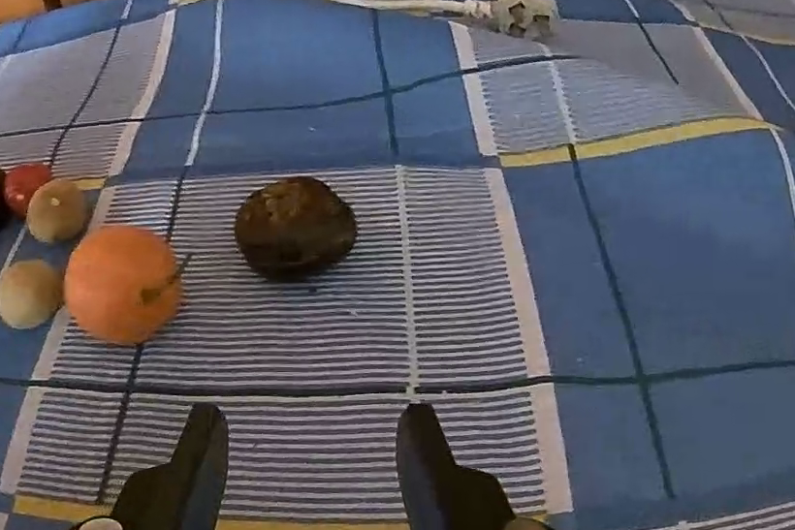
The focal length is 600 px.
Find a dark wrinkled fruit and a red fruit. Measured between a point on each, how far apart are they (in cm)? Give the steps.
Dark wrinkled fruit: pixel (294, 229), depth: about 20.5 cm
Red fruit: pixel (30, 176), depth: about 24.8 cm
Gap in the image plane: about 12.5 cm
Depth gap = 24.8 - 20.5 = 4.3 cm
Straight-line distance = sqrt(gap in the image plane^2 + depth gap^2) = sqrt(12.5^2 + 4.3^2) = 13.2 cm
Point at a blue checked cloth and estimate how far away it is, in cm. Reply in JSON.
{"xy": [703, 268], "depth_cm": 19.2}
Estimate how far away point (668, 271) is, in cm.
19.4
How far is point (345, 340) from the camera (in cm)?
19.5
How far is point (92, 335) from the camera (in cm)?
20.7
